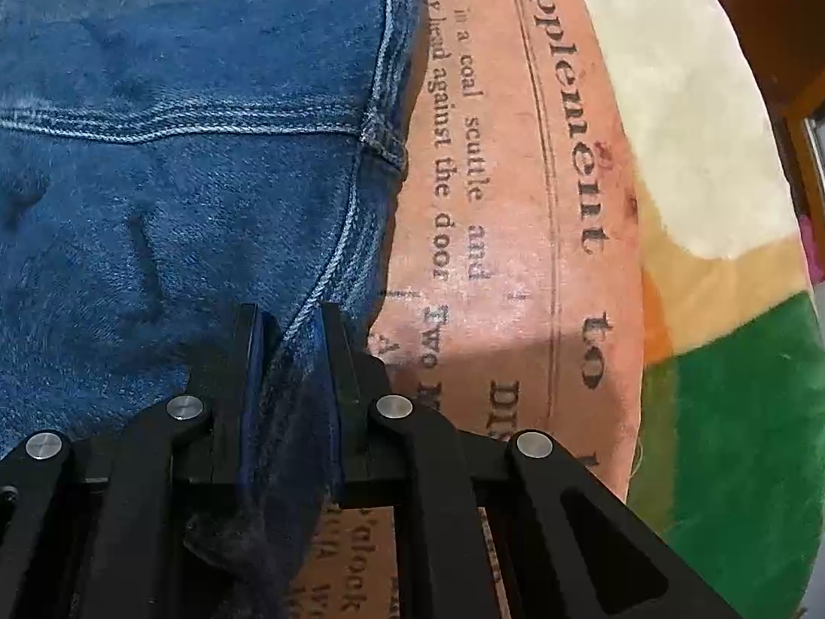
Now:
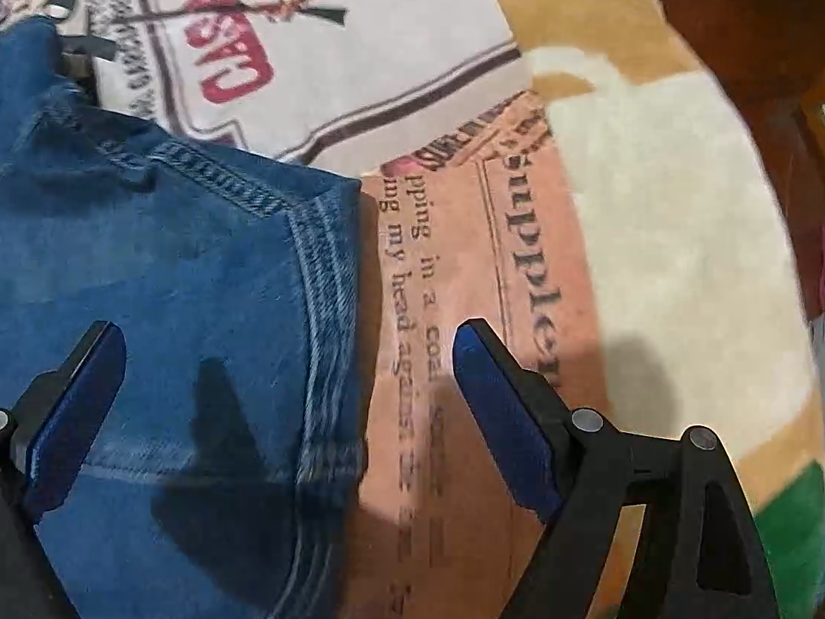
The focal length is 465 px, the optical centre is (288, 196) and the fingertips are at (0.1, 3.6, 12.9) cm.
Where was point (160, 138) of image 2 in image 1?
out of view
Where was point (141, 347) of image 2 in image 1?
[203, 41]
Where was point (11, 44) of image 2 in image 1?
out of view
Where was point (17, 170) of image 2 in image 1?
out of view
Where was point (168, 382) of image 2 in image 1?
[231, 63]
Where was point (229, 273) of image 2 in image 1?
out of view
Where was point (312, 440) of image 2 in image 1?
[377, 105]
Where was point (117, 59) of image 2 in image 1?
out of view
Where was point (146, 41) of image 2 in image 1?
out of view
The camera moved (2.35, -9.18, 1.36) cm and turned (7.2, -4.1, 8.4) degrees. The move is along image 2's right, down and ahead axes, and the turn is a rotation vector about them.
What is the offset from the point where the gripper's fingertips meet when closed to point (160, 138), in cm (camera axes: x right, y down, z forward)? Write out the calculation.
Match in image 1: out of view, so can't triangulate
Estimated depth ≈ 21.7 cm
Right of the camera ≈ -6.1 cm
Down from the camera ≈ -2.8 cm
Offset = (right, down, depth) − fingertips = (-6.1, -2.8, 21.7) − (0.1, 3.6, 12.9) = (-6.2, -6.4, 8.8) cm
Would closing now pinch that exact spot? no
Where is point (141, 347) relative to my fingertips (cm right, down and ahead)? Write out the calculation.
Match in image 1: (203, 41)
Lens distortion: too large to triangulate
Estimated depth ≈ 16.8 cm
Right of the camera ≈ -5.7 cm
Down from the camera ≈ 5.9 cm
Offset = (right, down, depth) − fingertips = (-5.7, 5.9, 16.8) − (0.1, 3.6, 12.9) = (-5.8, 2.3, 3.9) cm
Would closing now pinch that exact spot? no
